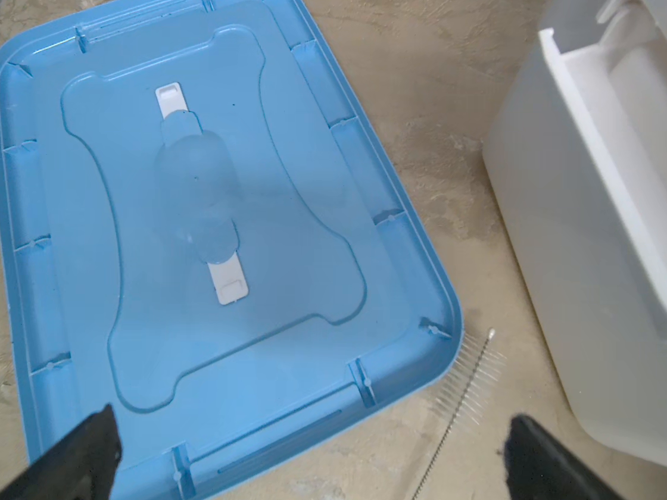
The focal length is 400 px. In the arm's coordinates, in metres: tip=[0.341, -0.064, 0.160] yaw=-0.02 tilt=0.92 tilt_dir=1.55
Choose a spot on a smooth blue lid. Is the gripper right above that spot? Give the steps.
Smooth blue lid: pixel (195, 212)
Going straight down, the gripper lands at: (307, 429)
Gap right in the picture ~ -0.073 m
Gap up in the picture ~ 0.121 m
Picture right, in the arm's axes = (cos(yaw), sin(yaw)) = (cos(-0.02), sin(-0.02)) = (1.000, -0.020)
Picture up, in the arm's axes = (-sin(yaw), cos(yaw)) = (0.020, 1.000)
Move = gap right * picture right + gap up * picture up = -0.073 * (1.000, -0.020) + 0.121 * (0.020, 1.000) = (-0.071, 0.122) m
New position = tip + move = (0.341, -0.064) + (-0.071, 0.122) = (0.270, 0.058) m
Length of the move = sqrt((-0.071)**2 + 0.122**2) = 0.141 m
Lined up (within 0.02 m)? 0.141 >= 0.02, so no
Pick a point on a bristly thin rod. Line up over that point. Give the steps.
Bristly thin rod: pixel (467, 388)
Going straight down, the gripper lands at: (307, 429)
Gap right in the picture ~ 0.094 m
Gap up in the picture ~ 0.019 m
Picture right, in the arm's axes = (cos(yaw), sin(yaw)) = (cos(-0.02), sin(-0.02)) = (1.000, -0.020)
Picture up, in the arm's axes = (-sin(yaw), cos(yaw)) = (0.020, 1.000)
Move = gap right * picture right + gap up * picture up = 0.094 * (1.000, -0.020) + 0.019 * (0.020, 1.000) = (0.094, 0.017) m
New position = tip + move = (0.341, -0.064) + (0.094, 0.017) = (0.435, -0.047) m
Length of the move = sqrt(0.094**2 + 0.017**2) = 0.096 m
Lined up before moving (within 0.02 m)? 0.096 >= 0.02, so no
